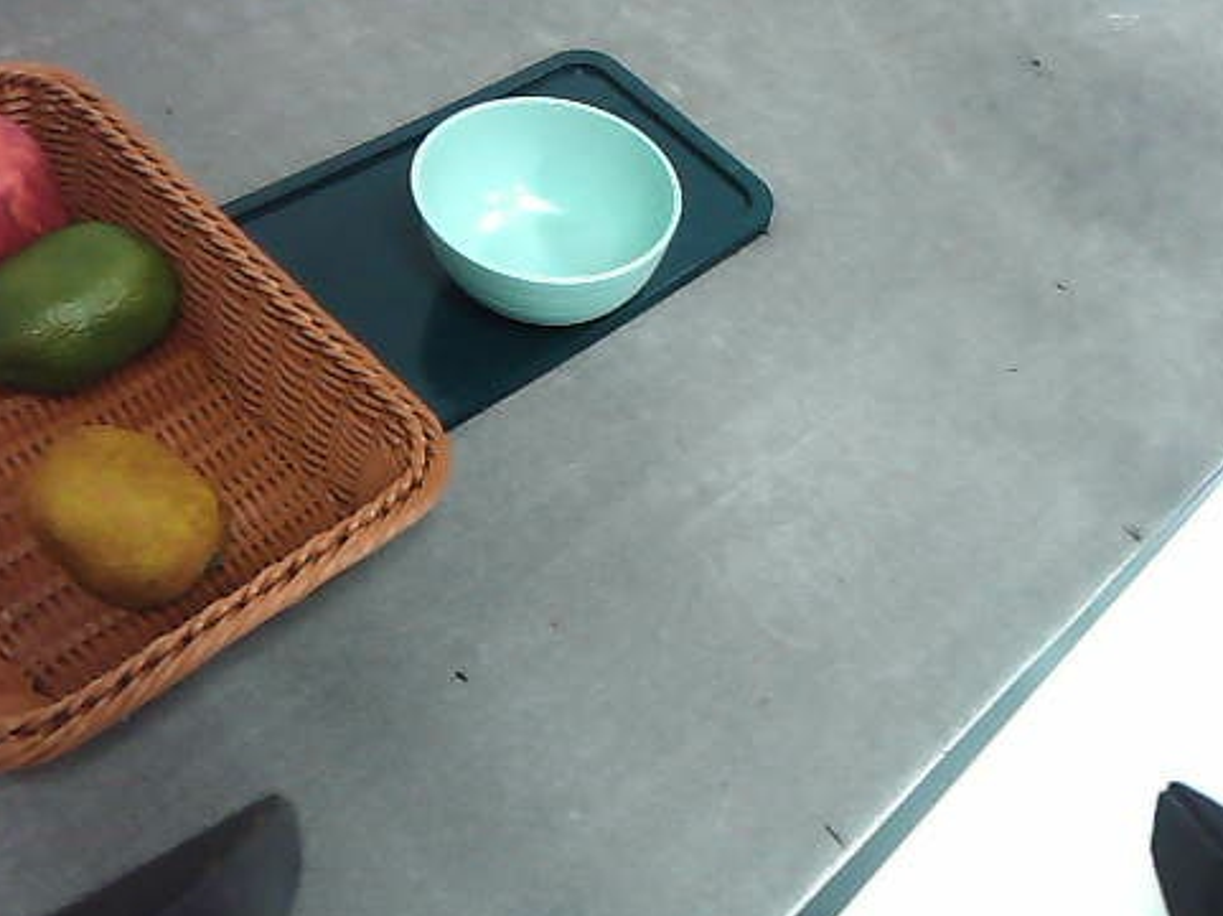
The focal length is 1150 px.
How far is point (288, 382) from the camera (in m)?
0.464
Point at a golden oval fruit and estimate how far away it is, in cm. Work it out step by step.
Position in the image: (120, 512)
Edge pixels: (74, 578), (171, 453)
Size in the image = √((171 − 74)² + (578 − 453)²) = 158 px
Actual size ≈ 5.5 cm
Depth = focal length × actual size ÷ size in the image = 1150 × 5.5 ÷ 158 = 40.0 cm
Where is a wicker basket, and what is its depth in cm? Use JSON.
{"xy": [306, 479], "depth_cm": 47.5}
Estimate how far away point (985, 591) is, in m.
0.516
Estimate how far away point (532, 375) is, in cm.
53.6
